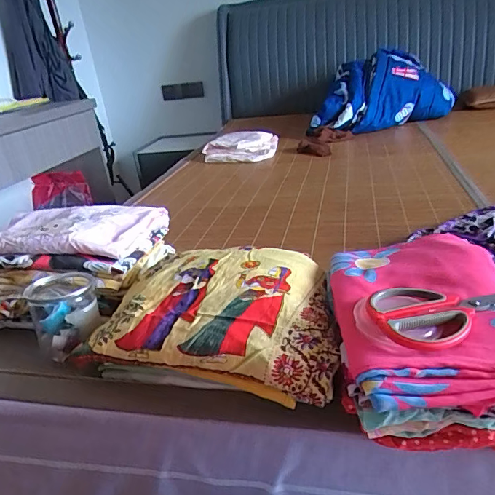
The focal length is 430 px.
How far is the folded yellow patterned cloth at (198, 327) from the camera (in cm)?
54.4
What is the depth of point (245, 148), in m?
1.655
